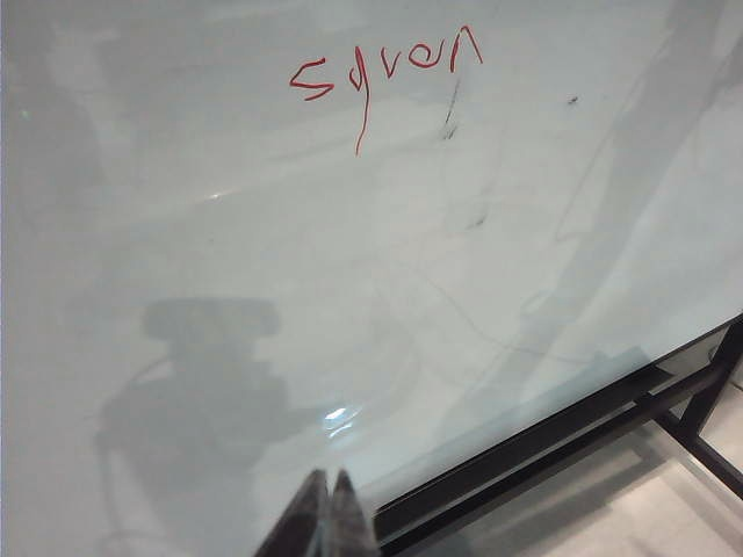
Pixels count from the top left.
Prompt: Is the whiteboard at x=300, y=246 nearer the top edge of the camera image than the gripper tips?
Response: Yes.

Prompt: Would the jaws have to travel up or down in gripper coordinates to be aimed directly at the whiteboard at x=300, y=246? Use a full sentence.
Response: To aim directly at the whiteboard at x=300, y=246, the end effector must shift, in its own frame, down.

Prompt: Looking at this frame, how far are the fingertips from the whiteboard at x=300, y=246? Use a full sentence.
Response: The Euclidean distance from the gripper fingertips to the whiteboard at x=300, y=246 is 27.2 cm.

